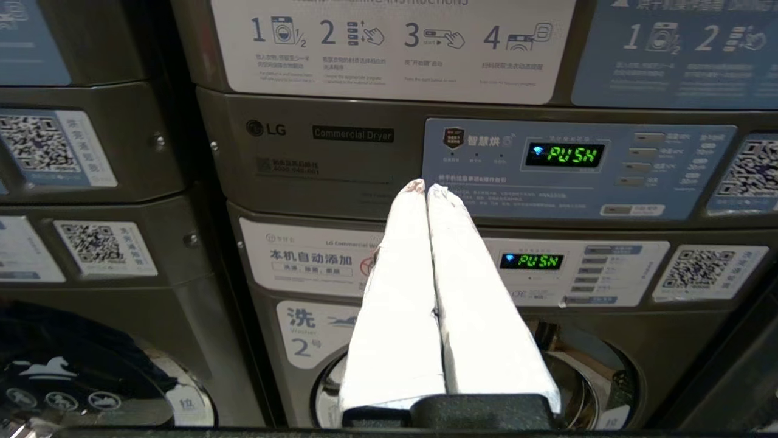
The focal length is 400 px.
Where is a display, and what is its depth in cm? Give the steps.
Pixel: (547, 154)
Endpoints: (527, 154), (602, 156)
Size in the image = sqrt((602 - 527)**2 + (156 - 154)**2) = 75 px
Actual size ~ 7.1 cm
Distance from the camera = focal length * actual size / size in the image = 400 * 7.1 / 75 = 37.9 cm
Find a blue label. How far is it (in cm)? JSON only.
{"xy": [682, 53], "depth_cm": 31.9}
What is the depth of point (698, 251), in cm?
45.4
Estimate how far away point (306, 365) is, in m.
0.606
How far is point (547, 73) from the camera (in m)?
0.331
